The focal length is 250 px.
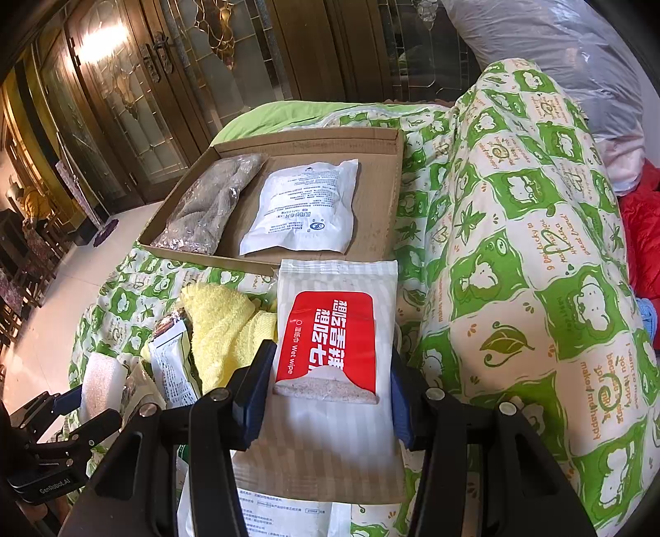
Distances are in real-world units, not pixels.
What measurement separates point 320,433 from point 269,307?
13.7cm

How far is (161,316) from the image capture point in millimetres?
226

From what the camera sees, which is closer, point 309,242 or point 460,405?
point 460,405

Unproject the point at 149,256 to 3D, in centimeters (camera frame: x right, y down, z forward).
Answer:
(-24.9, -3.2, 29.4)

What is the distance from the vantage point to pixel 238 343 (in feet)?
0.50

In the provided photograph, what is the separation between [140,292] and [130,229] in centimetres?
173.6

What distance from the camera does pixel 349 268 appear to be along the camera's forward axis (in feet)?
0.41

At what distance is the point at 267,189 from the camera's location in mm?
281

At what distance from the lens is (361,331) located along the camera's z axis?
0.10 metres

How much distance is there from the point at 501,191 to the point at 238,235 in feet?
0.81

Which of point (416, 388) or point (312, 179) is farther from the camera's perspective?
point (312, 179)

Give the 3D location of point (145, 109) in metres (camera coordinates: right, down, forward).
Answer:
(-1.050, -0.981, 0.940)

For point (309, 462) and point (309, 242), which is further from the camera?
point (309, 242)

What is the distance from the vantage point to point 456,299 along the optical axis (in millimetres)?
125

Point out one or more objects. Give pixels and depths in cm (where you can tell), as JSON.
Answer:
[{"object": "red label", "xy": [334, 338], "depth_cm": 10.0}, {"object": "white pouch", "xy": [305, 206], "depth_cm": 23.9}, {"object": "shallow cardboard box", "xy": [383, 215]}, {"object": "yellow towel", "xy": [222, 326], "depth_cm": 16.0}, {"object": "quilt", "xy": [536, 247], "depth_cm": 9.4}]

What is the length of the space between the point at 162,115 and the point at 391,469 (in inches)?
64.36

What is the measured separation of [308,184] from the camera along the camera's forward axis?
0.835ft

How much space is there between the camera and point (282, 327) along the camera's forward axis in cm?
10.4
